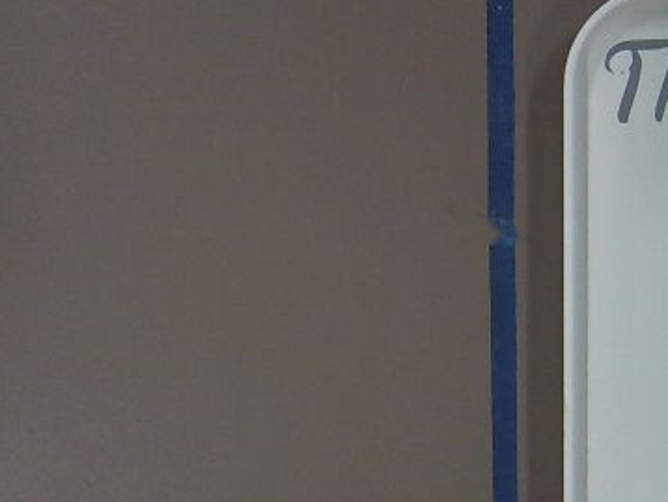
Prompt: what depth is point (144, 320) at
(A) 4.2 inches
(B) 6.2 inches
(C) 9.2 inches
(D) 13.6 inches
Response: D

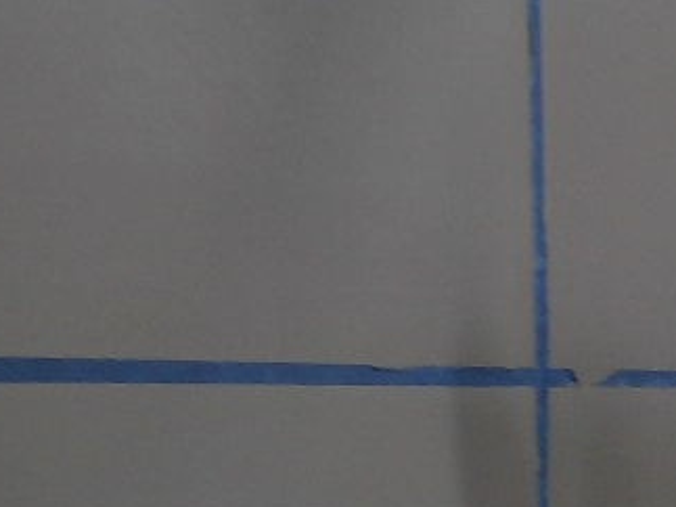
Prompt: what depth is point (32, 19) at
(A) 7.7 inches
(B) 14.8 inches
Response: B

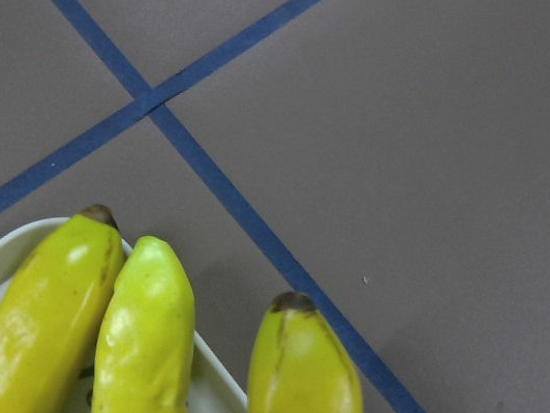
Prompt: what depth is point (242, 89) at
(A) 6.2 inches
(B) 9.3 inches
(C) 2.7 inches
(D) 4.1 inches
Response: B

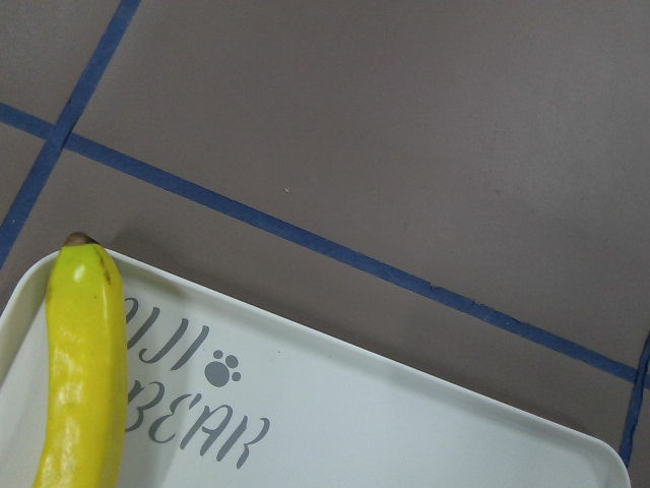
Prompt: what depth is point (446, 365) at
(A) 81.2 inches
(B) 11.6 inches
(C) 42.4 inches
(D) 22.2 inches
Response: B

